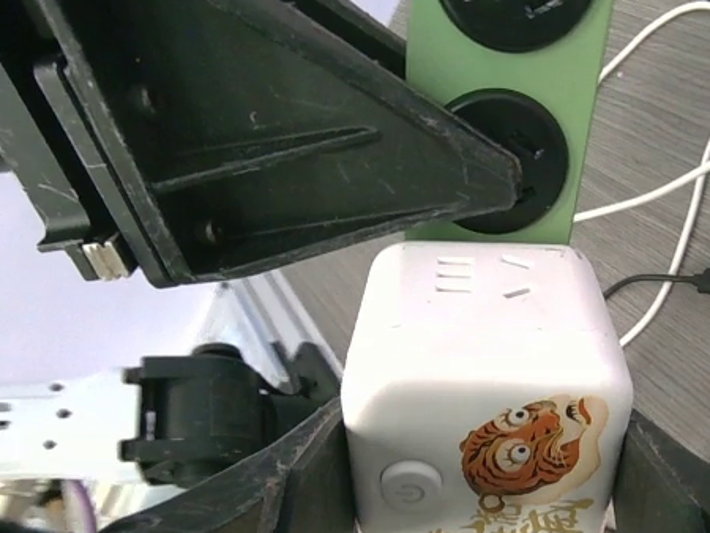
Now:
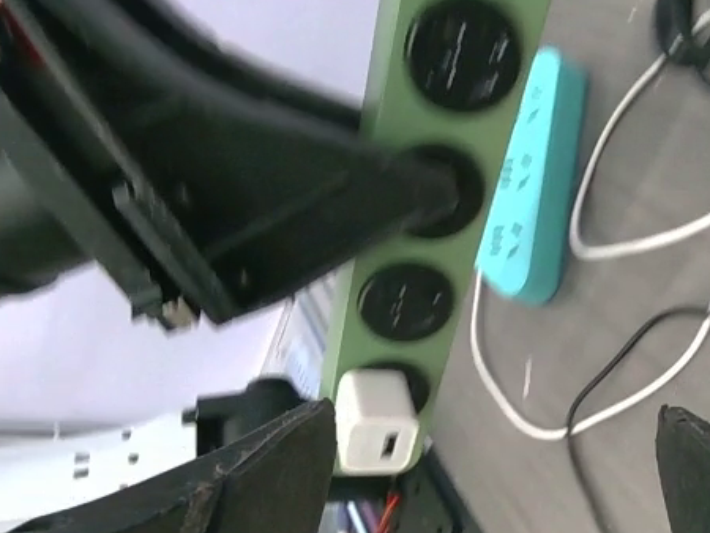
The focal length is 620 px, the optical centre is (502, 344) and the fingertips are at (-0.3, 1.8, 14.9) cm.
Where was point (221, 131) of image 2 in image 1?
[219, 24]
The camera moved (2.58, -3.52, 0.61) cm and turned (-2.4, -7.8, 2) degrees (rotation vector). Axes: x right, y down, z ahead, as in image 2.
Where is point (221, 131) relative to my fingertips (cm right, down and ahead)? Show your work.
In image 1: (219, 24)
Lens distortion: small
Corrected for the turn = (219, 24) rotated by (2.4, 7.8, -2) degrees = (300, 17)
Parallax in y = 17 - 131 = -114 px
Pixels from centre = 17 - 344 = -327 px
Depth = (focal length × move down - pixels from centre × move ahead) / parallax = (620 × (-3.52) - (-327) × 0.61) / (-114) = (-2182.4 - (-199.47)) / (-114) = -1982.93 / (-114) = 17.4 cm
Right of the camera = (x - centre x) × depth / focal length = (221 - 502) × 17.4 / 620 = -7.9 cm
Down from the camera = (y - centre y) × depth / focal length = (131 - 344) × 17.4 / 620 = -6.0 cm
Offset = (right, down, depth) - fingertips = (-7.9, -6.0, 17.4) - (-0.3, 1.8, 14.9) = (-7.6, -7.8, 2.5) cm
Is that point where the fingertips would close? no
